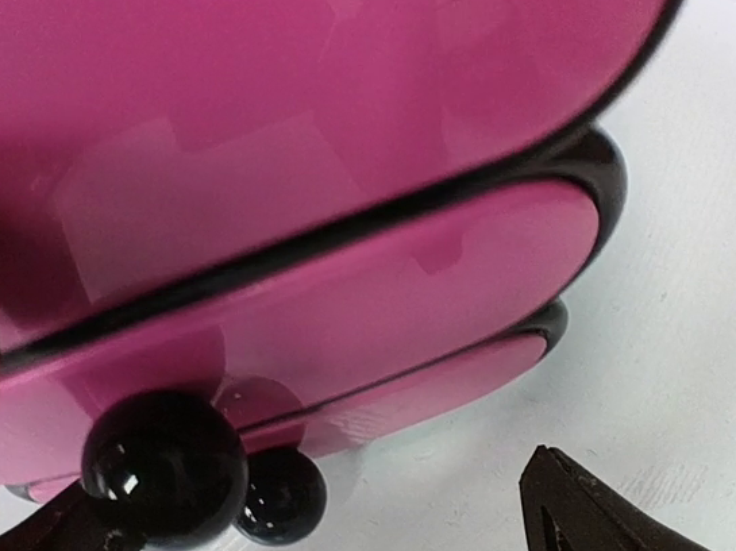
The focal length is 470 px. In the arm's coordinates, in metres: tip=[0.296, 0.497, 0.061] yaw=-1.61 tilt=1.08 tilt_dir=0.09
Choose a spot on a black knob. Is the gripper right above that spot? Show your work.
Black knob: pixel (165, 466)
Spot straight below the gripper: (377, 501)
Gap right in the picture ≈ -0.020 m
Gap up in the picture ≈ -0.002 m
Picture right, in the arm's axes = (cos(yaw), sin(yaw)) = (cos(-1.61), sin(-1.61)) = (-0.039, -0.999)
Picture up, in the arm's axes = (-sin(yaw), cos(yaw)) = (0.999, -0.039)
Move = gap right × picture right + gap up × picture up = -0.020 × (-0.039, -0.999) + (-0.002) × (0.999, -0.039) = (-0.001, 0.020) m
New position = tip + move = (0.296, 0.497) + (-0.001, 0.020) = (0.295, 0.517) m
Distance to move = √((-0.001)² + 0.020²) = 0.02002 m
Lined up (within 0.02 m)? 0.02002 ≥ 0.02, so no
